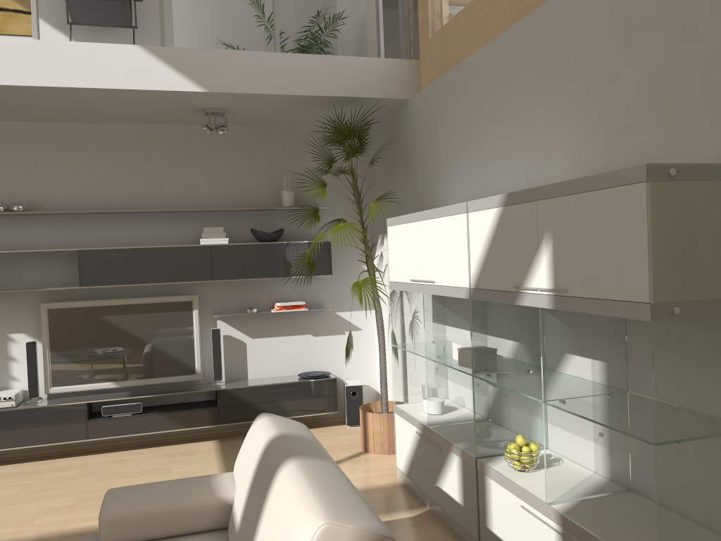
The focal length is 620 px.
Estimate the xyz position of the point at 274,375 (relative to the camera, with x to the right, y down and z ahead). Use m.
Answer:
(-0.78, 0.94, 5.61)

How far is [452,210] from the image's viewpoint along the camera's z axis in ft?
10.5

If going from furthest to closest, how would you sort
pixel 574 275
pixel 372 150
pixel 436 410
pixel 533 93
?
pixel 372 150, pixel 436 410, pixel 533 93, pixel 574 275

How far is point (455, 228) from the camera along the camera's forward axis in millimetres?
3163

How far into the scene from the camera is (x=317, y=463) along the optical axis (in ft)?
6.91

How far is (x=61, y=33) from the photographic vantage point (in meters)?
5.09

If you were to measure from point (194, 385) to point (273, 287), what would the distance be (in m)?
1.08

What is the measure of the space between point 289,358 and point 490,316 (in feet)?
9.66

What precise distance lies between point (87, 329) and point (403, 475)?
9.29 ft

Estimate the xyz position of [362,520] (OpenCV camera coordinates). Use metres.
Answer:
(0.00, 0.67, 1.67)

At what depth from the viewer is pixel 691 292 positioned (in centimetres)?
191

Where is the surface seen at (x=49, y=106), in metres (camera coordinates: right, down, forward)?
(-2.28, -1.20, 4.58)

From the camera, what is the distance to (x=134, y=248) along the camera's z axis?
16.4ft

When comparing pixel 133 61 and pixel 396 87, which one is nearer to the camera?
pixel 133 61

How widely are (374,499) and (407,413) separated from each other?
564 millimetres

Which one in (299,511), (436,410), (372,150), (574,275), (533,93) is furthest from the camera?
(372,150)

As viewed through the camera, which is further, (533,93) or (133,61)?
(133,61)

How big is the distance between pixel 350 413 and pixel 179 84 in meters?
3.03

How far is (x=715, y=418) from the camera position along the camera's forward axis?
1943 millimetres

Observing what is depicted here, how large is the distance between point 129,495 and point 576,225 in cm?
204

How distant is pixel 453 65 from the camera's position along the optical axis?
424cm

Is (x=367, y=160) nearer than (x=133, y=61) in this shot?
No

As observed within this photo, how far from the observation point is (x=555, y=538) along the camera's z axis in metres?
2.43
